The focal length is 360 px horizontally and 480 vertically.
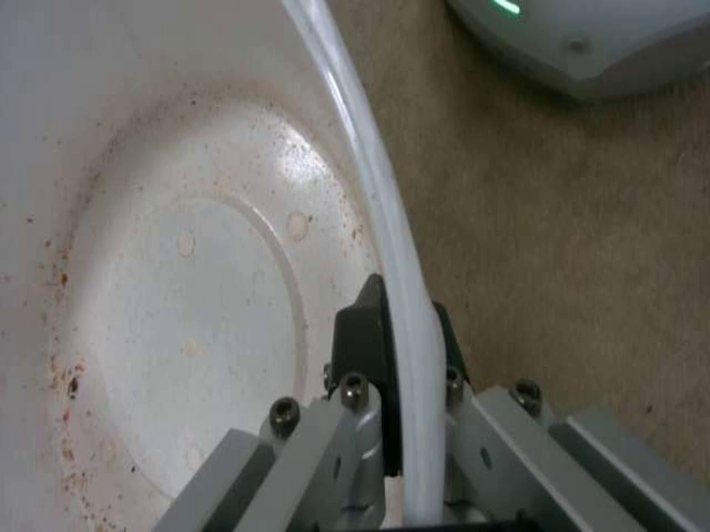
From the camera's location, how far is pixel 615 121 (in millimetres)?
569

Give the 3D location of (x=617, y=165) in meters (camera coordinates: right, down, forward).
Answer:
(0.418, -0.126, 0.572)

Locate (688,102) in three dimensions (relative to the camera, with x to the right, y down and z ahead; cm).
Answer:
(49.3, -18.7, 53.1)

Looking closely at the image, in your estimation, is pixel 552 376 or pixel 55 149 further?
pixel 552 376

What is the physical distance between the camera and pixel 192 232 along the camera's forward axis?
0.188m

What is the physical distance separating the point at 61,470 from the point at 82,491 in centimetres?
1.4

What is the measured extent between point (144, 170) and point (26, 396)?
0.103 meters

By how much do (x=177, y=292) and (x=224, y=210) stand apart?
0.136 feet

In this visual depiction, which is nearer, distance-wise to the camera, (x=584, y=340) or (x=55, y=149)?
(x=55, y=149)

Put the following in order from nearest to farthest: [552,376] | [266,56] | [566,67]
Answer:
[266,56], [566,67], [552,376]

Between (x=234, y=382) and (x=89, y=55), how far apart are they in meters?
0.134

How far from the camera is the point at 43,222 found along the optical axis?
0.181m

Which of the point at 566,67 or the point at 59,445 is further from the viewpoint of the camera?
the point at 566,67

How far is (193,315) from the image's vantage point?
18.6 centimetres

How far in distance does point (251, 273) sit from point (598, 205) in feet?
2.011

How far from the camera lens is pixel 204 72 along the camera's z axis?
0.562ft

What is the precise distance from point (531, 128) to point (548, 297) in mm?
222

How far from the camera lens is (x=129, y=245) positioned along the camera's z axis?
0.194 meters

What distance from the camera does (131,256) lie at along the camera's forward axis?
194 millimetres

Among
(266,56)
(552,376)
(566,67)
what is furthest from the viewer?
(552,376)

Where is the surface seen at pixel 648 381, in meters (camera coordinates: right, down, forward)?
(0.468, 0.133, 0.572)

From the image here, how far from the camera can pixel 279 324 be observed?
175 mm

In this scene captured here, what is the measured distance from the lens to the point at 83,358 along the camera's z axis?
0.193 m
